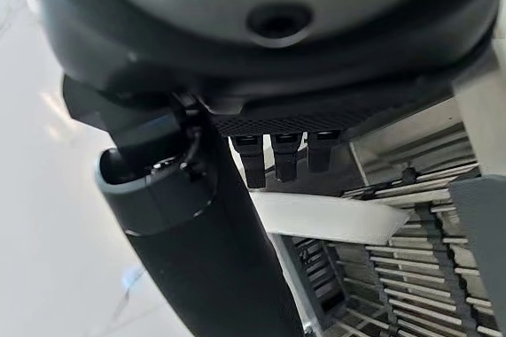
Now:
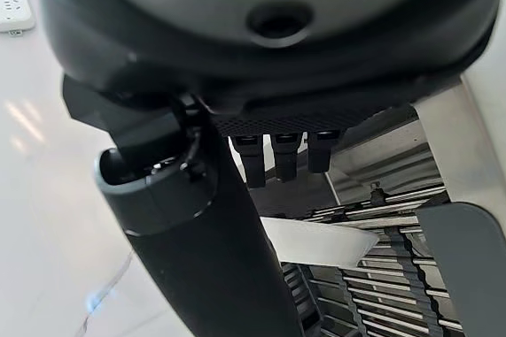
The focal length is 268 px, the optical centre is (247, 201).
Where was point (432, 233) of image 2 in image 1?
[464, 207]
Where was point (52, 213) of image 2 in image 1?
[91, 196]
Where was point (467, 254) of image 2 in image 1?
[497, 226]
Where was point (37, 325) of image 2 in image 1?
[84, 296]
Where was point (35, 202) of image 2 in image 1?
[75, 185]
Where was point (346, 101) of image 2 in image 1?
on the gripper
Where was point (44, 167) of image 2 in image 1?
[80, 153]
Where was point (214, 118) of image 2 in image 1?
on the gripper
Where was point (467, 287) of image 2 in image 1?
[496, 257]
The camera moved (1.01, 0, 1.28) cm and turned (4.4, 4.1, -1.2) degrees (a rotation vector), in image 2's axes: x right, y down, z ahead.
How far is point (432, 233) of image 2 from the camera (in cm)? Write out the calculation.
Match in image 1: (464, 207)
Lens distortion: small
With the camera's turn undone = (464, 207) rotated by (-4.4, -4.1, 1.2) degrees = (435, 231)
Parallax in x = 435 - 432 = 3 px, too small to triangulate
Depth ≈ 14.5 cm
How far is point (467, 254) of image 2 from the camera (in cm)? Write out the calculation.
Match in image 1: (497, 226)
Lens distortion: small
With the camera's turn undone = (497, 226) rotated by (-4.4, -4.1, 1.2) degrees = (465, 250)
Parallax in y = 250 - 254 = -4 px, too small to triangulate
Depth ≈ 13.2 cm
